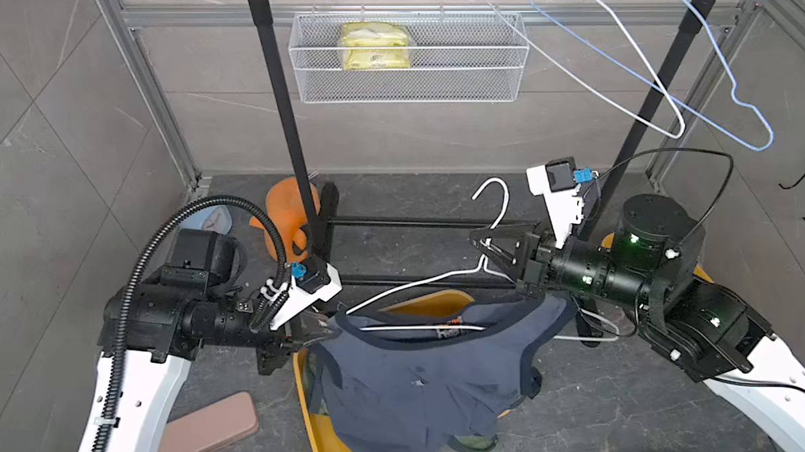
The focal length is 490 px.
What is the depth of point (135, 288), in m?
0.430
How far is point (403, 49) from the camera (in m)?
0.901
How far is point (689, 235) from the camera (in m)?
0.426
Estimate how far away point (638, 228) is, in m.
0.439
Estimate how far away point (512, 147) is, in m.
1.213
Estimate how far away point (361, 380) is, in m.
0.691
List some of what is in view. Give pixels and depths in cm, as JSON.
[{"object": "plain green tank top", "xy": [475, 441], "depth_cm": 76.5}, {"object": "white wire basket", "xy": [362, 57], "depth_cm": 87.9}, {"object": "yellow item in basket", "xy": [367, 46], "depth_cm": 88.7}, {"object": "pink rectangular case", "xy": [184, 436], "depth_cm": 83.9}]
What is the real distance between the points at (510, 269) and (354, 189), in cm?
70.4
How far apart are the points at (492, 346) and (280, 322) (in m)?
0.294
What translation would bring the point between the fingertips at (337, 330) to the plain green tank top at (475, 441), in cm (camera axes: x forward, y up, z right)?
12.9, -20.5, 20.1
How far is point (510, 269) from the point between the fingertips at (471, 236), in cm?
6.1
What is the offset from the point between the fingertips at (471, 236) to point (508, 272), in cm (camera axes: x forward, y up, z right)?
-3.0, -4.0, 3.8
